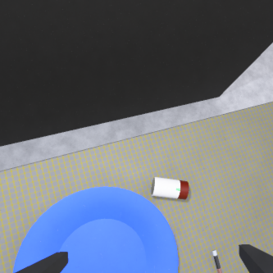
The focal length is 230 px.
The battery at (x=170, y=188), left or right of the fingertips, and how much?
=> 1.0 cm right
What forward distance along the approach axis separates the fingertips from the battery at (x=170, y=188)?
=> 27.8 cm
